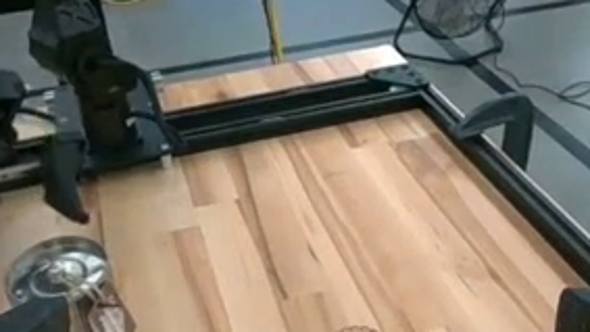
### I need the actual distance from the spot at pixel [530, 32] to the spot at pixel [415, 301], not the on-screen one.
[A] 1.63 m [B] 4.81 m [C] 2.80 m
C

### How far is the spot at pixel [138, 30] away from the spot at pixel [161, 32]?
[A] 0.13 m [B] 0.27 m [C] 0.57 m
A

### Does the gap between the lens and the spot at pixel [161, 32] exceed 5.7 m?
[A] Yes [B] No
B

